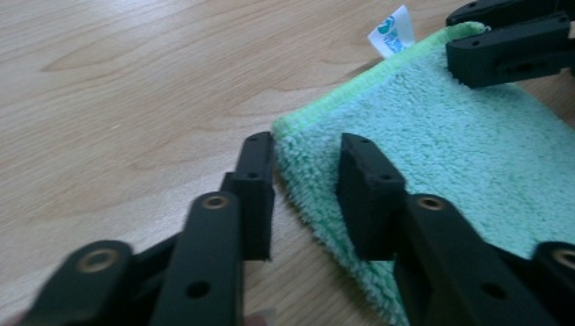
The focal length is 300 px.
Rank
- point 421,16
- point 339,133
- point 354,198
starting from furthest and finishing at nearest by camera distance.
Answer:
1. point 421,16
2. point 339,133
3. point 354,198

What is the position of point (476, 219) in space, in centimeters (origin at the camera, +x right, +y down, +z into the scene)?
(6.5, 1.9, 10.1)

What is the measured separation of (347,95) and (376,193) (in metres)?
0.05

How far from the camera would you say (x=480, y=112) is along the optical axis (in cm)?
12.4

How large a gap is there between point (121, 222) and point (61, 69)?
68 mm

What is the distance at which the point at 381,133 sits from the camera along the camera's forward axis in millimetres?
109

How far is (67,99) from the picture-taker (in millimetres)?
112

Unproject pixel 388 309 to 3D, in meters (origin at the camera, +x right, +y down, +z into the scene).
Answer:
(0.030, 0.043, 0.087)

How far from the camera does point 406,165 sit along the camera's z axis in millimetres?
106

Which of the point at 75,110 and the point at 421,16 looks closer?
the point at 75,110

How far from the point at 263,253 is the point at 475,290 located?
50 mm

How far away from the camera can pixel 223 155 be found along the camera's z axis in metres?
0.11

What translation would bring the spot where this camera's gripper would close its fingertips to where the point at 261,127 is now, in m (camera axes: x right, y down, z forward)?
(-0.016, -0.010, 0.013)

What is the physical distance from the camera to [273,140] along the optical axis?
4.05 inches

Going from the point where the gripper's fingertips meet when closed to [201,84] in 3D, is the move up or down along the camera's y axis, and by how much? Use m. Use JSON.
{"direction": "up", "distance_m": 0.028}

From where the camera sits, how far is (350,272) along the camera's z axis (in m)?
0.10

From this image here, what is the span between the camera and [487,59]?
0.12m

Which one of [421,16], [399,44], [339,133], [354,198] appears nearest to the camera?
[354,198]

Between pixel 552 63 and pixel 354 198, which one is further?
pixel 552 63

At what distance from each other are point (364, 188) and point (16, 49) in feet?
0.47

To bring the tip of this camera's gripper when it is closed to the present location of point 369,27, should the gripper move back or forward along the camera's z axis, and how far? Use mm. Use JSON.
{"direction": "forward", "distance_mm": 44}

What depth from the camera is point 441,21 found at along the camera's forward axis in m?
0.16

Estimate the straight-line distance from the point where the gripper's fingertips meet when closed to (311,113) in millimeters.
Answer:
14

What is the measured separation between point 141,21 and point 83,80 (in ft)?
0.12

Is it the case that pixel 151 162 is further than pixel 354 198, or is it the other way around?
pixel 151 162

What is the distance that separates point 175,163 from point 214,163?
0.01m

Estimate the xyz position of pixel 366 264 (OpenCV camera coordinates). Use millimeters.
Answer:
(24, 31, 90)
